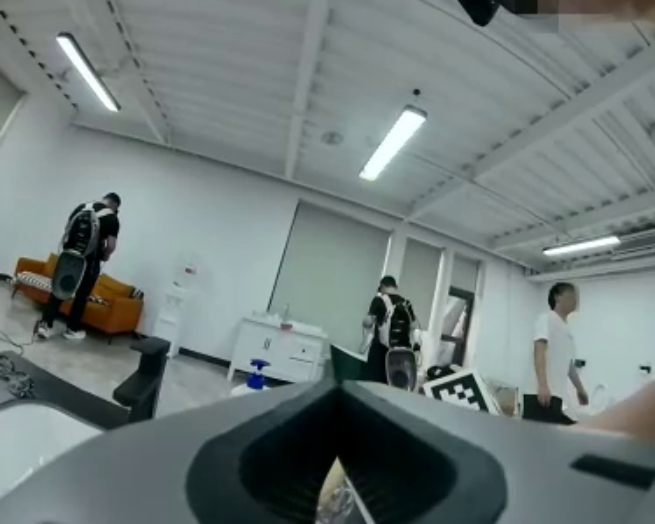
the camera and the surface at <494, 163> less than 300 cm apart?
yep

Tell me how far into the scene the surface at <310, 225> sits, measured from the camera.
Maybe 389.7 cm.

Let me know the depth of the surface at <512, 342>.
Depth: 417.1 cm.

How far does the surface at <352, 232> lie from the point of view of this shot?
401.6 cm from the camera.

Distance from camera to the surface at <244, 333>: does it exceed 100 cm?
yep

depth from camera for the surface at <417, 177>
Maybe 311.7 cm.

